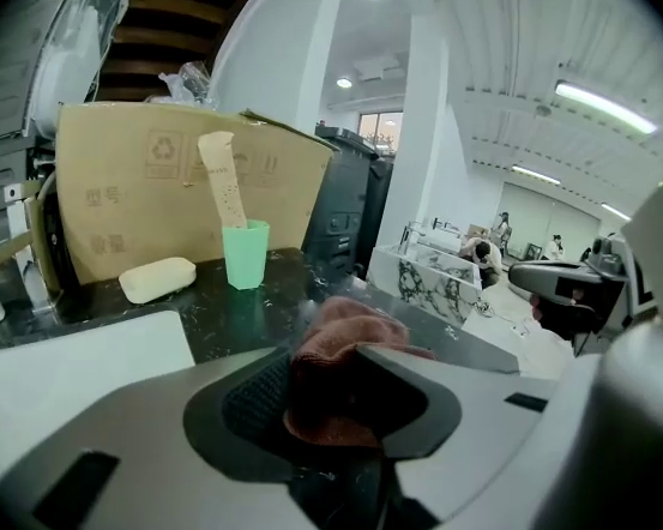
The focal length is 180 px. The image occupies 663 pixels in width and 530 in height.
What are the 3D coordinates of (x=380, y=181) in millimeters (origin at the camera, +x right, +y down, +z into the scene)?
(401, -667, 1360)

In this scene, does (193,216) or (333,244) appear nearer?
(193,216)

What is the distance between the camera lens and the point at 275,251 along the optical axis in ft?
1.35

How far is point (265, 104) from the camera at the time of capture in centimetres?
60.3

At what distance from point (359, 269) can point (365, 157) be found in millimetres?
812

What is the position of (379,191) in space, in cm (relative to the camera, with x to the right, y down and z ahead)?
(39.2, -59.2, 138.3)

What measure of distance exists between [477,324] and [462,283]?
176.9 cm

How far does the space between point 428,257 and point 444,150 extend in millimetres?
5976

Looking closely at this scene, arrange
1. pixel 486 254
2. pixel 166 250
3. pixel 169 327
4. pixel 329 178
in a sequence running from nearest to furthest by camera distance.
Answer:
pixel 169 327 → pixel 166 250 → pixel 329 178 → pixel 486 254

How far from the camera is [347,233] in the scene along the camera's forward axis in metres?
1.13

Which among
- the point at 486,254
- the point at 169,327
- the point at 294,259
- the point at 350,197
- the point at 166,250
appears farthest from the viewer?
the point at 486,254

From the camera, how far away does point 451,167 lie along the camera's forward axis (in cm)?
475.1

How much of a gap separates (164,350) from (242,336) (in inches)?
3.28

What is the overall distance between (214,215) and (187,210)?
1.81 inches

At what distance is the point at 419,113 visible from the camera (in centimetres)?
92.8

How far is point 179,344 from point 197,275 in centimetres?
14.8

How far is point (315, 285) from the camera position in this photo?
305 mm

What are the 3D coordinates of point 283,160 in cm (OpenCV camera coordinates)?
(-9.2, -20.5, 31.5)

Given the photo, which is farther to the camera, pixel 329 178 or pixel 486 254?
pixel 486 254

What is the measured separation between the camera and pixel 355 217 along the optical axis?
1.15 m

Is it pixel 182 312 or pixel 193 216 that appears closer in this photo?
pixel 182 312

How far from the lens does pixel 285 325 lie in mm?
208

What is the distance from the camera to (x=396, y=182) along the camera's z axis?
1.16 meters
